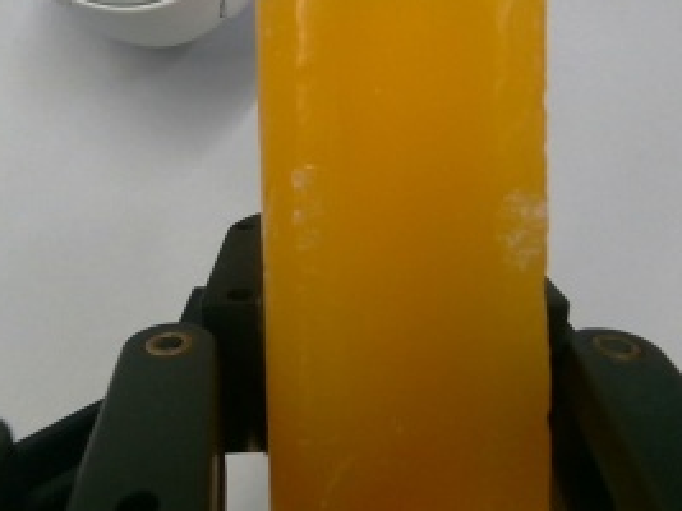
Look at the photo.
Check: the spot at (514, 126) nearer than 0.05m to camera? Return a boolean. False
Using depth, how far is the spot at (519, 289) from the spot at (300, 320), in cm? It comes to 2.9cm.
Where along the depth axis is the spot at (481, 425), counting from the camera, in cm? 7.2cm from the camera.
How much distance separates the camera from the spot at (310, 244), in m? Approximately 0.071m.
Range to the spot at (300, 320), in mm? Approximately 72mm.
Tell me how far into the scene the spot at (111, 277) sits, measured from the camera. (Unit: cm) The camera is 20.0cm from the spot at (111, 277).
